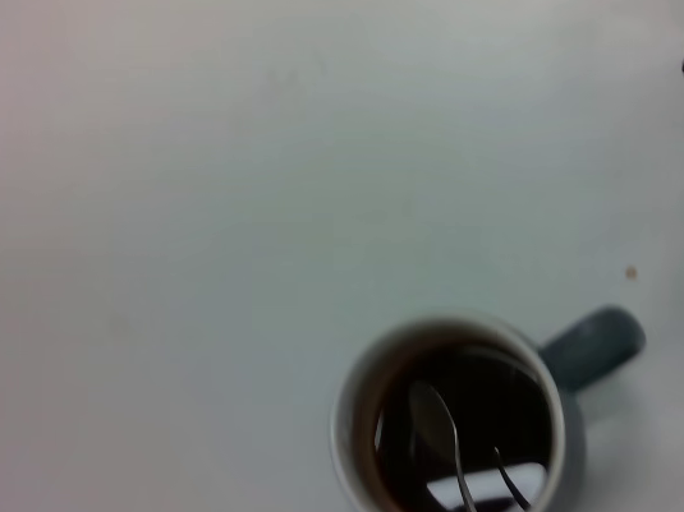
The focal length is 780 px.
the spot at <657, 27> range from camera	14.3 in
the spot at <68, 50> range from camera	17.9 in
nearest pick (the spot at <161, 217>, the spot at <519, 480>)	the spot at <519, 480>
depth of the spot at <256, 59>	16.4 in
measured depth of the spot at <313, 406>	14.3 in
